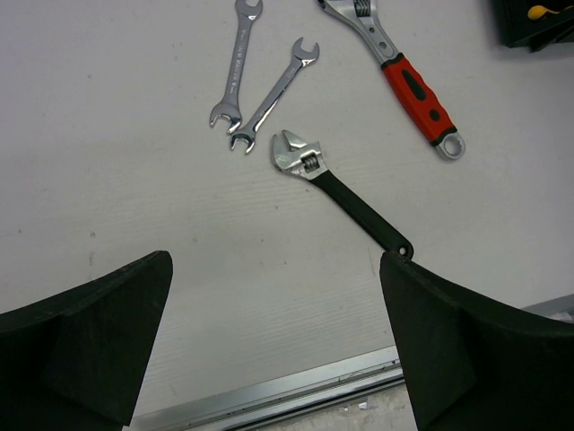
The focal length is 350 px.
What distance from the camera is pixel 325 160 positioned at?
0.367 m

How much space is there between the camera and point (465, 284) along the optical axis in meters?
0.380

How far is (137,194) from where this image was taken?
330 mm

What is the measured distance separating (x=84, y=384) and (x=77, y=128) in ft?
1.016

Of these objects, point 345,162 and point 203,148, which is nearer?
point 203,148

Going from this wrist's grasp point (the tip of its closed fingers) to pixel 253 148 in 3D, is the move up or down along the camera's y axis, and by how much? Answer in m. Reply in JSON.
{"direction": "up", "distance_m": 0.089}

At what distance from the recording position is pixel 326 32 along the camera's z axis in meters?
0.383

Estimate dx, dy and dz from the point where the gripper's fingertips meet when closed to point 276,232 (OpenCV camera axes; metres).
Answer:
(-0.007, -0.005, 0.200)

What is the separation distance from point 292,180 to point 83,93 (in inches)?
8.57

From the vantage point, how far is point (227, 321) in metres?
0.332

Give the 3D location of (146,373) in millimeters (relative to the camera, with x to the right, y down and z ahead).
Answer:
(-129, 139, 315)

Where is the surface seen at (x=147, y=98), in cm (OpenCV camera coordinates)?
(-13.9, -12.0, 34.2)

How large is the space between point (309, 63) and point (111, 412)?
36.3 cm

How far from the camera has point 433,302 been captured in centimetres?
9.6

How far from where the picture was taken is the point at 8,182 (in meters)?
0.312

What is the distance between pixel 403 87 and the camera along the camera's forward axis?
1.240 feet

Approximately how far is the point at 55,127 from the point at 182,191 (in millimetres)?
131

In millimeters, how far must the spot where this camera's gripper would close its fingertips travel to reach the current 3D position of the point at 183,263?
206

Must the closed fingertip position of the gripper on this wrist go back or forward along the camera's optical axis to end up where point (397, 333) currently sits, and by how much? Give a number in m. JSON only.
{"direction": "back", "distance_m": 0.020}

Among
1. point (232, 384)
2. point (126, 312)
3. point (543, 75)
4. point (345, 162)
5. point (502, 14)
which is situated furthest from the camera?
point (543, 75)

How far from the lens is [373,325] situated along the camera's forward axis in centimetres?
35.7

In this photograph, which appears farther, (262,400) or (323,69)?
(323,69)

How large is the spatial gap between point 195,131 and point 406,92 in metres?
0.228

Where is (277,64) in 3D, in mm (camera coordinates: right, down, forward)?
(-12, -165, 369)

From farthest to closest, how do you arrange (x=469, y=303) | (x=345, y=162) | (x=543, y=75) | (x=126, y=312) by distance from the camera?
1. (x=543, y=75)
2. (x=345, y=162)
3. (x=126, y=312)
4. (x=469, y=303)

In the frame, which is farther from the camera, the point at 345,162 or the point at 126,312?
the point at 345,162

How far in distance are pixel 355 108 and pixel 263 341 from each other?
0.261m
